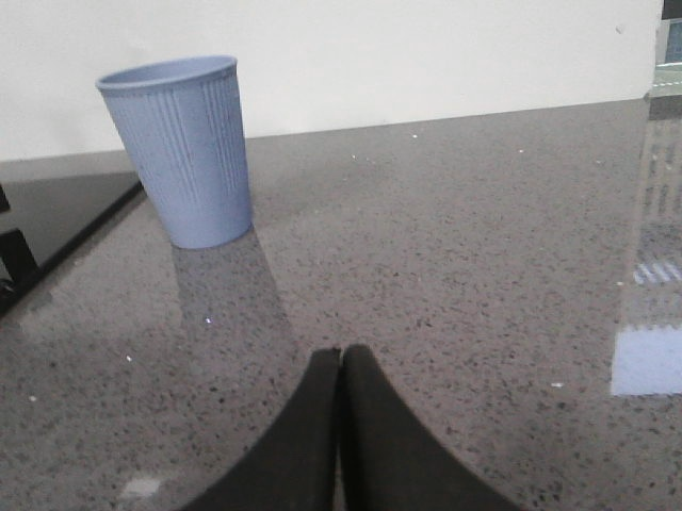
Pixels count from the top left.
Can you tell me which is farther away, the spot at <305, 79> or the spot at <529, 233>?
The spot at <305, 79>.
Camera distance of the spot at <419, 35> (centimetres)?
50.7 cm.
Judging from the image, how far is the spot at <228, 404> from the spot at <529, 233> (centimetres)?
19.5 cm.
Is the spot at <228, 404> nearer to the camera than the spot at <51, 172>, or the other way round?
The spot at <228, 404>.
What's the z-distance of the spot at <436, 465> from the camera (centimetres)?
7.0 cm.
